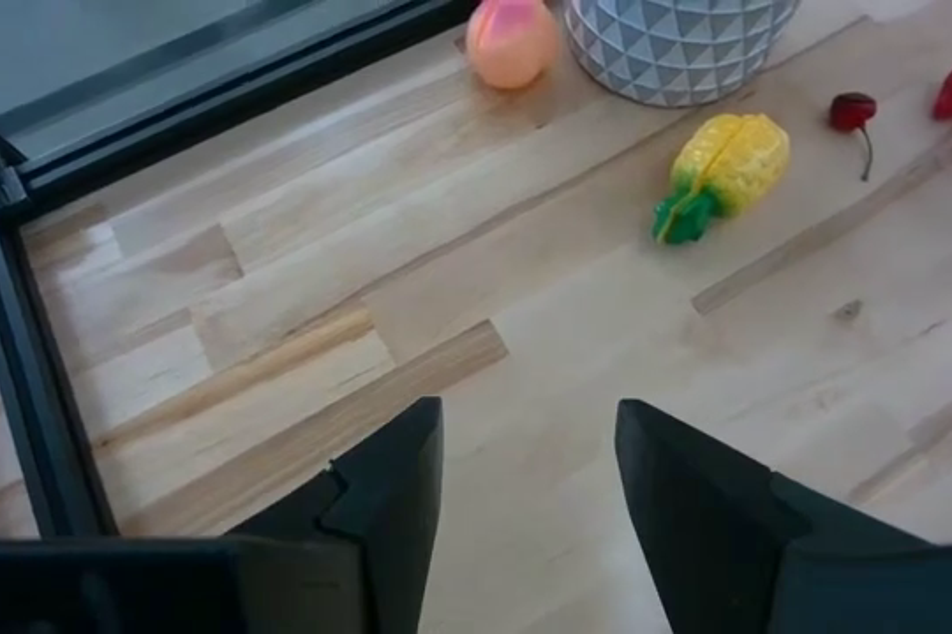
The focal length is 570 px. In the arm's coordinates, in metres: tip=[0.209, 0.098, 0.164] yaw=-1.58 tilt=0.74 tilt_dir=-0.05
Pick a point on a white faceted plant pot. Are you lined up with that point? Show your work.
White faceted plant pot: pixel (672, 51)
Spot straight below the gripper: (490, 503)
Error right in the image ≈ 0.095 m
Error up in the image ≈ 0.222 m
Image right, in the arm's axes = (cos(yaw), sin(yaw)) = (cos(-1.58), sin(-1.58)) = (-0.009, -1.000)
Image up, in the arm's axes = (-sin(yaw), cos(yaw)) = (1.000, -0.009)
Move = error right * image right + error up * image up = 0.095 * (-0.009, -1.000) + 0.222 * (1.000, -0.009) = (0.221, -0.097) m
Goal = tip + move = (0.209, 0.098) + (0.221, -0.097) = (0.430, 0.001) m
Length of the move = sqrt(0.221^2 + (-0.097)^2) = 0.241 m
Lined up (within 0.02 m)? 0.241 >= 0.02, so no
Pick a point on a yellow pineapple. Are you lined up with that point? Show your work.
Yellow pineapple: pixel (730, 164)
Spot straight below the gripper: (490, 503)
Error right in the image ≈ 0.118 m
Error up in the image ≈ 0.155 m
Image right, in the arm's axes = (cos(yaw), sin(yaw)) = (cos(-1.58), sin(-1.58)) = (-0.009, -1.000)
Image up, in the arm's axes = (-sin(yaw), cos(yaw)) = (1.000, -0.009)
Move = error right * image right + error up * image up = 0.118 * (-0.009, -1.000) + 0.155 * (1.000, -0.009) = (0.154, -0.119) m
Goal = tip + move = (0.209, 0.098) + (0.154, -0.119) = (0.363, -0.021) m
Length of the move = sqrt(0.154^2 + (-0.119)^2) = 0.195 m
Lined up (within 0.02 m)? 0.195 >= 0.02, so no
